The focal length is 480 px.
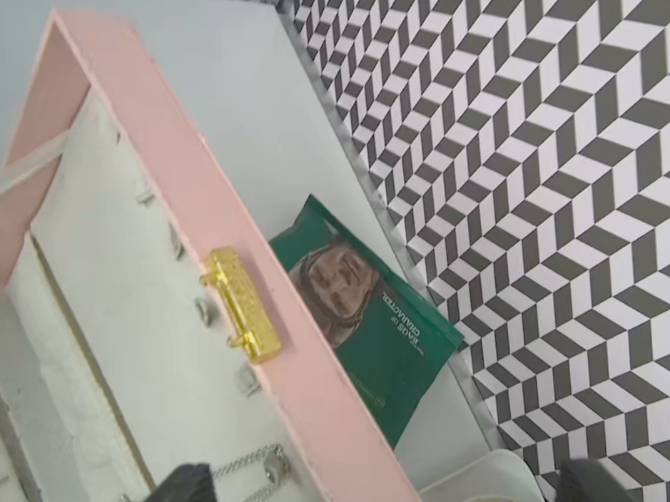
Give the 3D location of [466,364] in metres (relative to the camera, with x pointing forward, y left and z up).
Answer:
(0.502, -0.137, -0.106)

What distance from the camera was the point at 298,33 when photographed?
64.4cm

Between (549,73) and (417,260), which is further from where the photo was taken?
(417,260)

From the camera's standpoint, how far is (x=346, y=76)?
0.579 m

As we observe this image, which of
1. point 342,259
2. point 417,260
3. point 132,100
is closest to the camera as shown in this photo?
point 132,100

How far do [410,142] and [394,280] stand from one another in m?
0.142

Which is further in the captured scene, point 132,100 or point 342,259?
point 342,259

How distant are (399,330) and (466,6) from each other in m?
0.291

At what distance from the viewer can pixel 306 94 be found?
0.599 m

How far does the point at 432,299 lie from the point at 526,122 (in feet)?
0.680

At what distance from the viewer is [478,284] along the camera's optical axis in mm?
474

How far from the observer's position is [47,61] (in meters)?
0.175

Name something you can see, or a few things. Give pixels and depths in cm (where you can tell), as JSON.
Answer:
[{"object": "chain", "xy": [257, 456]}, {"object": "green packet", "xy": [365, 327], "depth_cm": 45.3}]

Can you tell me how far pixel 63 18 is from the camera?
0.165m

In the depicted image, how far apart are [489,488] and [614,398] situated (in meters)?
0.132

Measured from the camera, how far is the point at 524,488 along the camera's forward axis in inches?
17.36

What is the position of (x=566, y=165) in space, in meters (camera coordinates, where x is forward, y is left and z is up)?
(0.379, -0.189, 0.066)

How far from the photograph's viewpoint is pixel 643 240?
347mm
